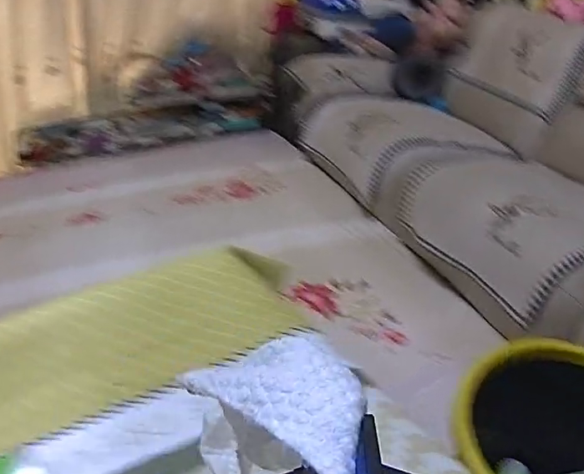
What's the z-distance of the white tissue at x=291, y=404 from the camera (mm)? 116 millimeters
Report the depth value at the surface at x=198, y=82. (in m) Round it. 2.54 meters
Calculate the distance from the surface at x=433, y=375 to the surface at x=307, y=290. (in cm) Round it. 42 centimeters
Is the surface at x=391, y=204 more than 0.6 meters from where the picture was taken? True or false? true
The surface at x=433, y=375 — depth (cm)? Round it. 108 centimeters
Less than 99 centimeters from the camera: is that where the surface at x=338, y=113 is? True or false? false
